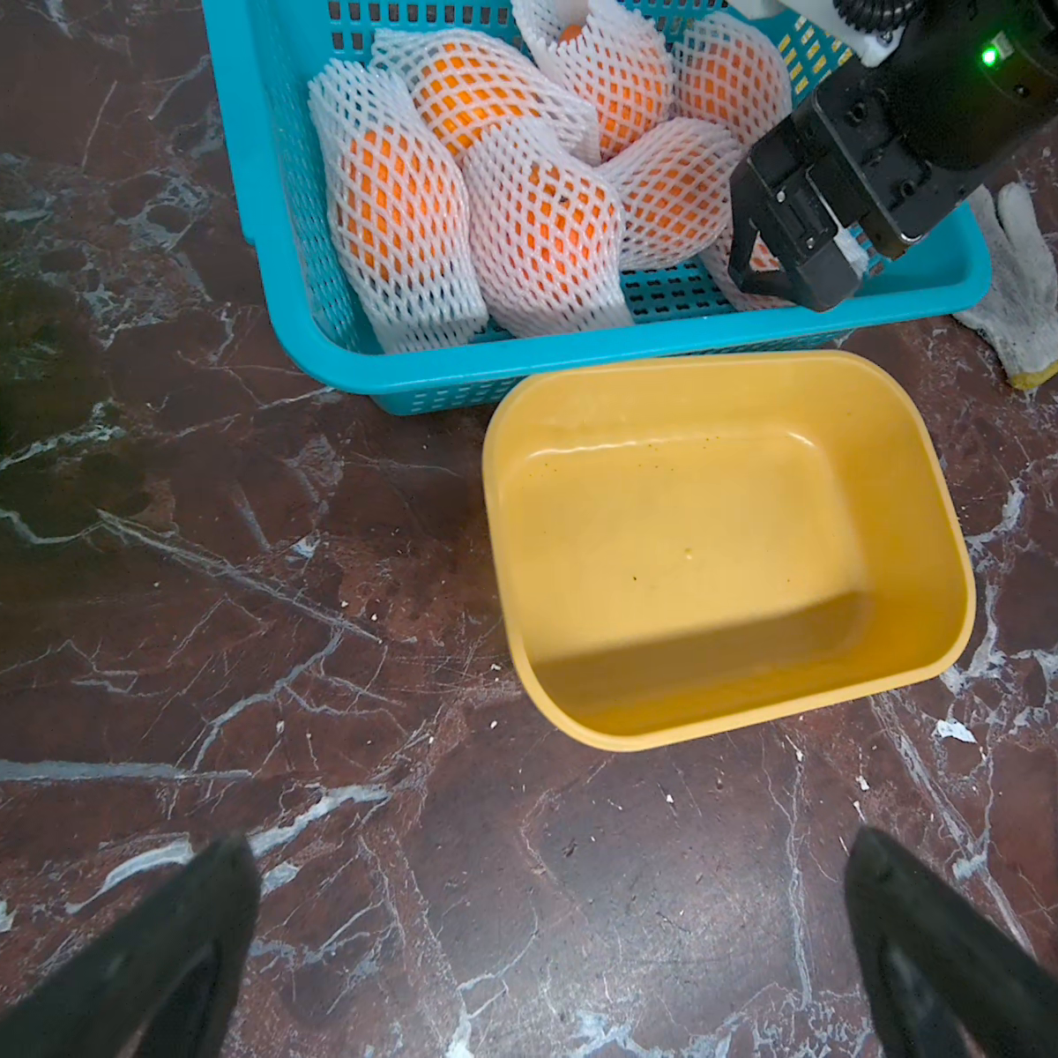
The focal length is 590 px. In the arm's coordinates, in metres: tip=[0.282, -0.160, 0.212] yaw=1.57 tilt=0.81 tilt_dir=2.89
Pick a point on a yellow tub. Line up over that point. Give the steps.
Yellow tub: at (730, 553)
Spot straight below the gripper: (442, 776)
Offset right in the image ≈ 0.159 m
Offset up in the image ≈ 0.110 m
Image right, in the arm's axes = (cos(yaw), sin(yaw)) = (cos(1.57), sin(1.57)) = (0.001, 1.000)
Image up, in the arm's axes = (-sin(yaw), cos(yaw)) = (-1.000, 0.001)
Move = offset right × image right + offset up × image up = 0.159 × (0.001, 1.000) + 0.110 × (-1.000, 0.001) = (-0.110, 0.159) m
Target = tip + move = (0.282, -0.160) + (-0.110, 0.159) = (0.172, -0.001) m
Length of the move = √((-0.110)² + 0.159²) = 0.193 m
Lined up before the move (within 0.02 m)? 0.193 ≥ 0.02, so no
